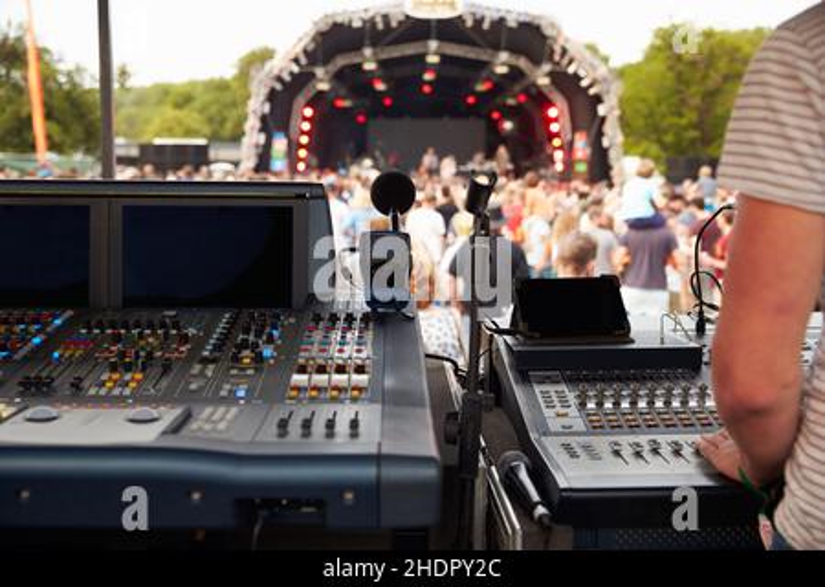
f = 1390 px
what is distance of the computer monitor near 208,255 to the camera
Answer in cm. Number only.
255
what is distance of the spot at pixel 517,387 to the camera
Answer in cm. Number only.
240
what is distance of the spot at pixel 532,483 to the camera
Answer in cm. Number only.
218
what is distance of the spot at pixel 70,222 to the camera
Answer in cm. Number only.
253
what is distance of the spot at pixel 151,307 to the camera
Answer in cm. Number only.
254
